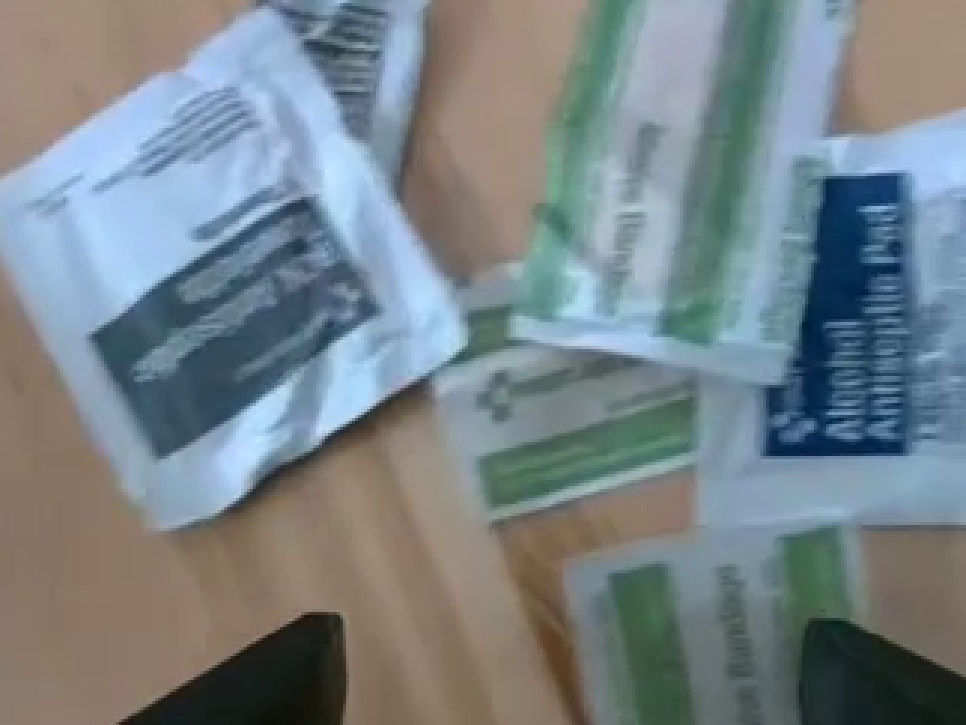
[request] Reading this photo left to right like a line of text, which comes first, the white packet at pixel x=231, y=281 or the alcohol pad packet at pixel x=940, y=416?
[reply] the white packet
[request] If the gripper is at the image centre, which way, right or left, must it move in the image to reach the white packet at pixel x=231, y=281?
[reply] left
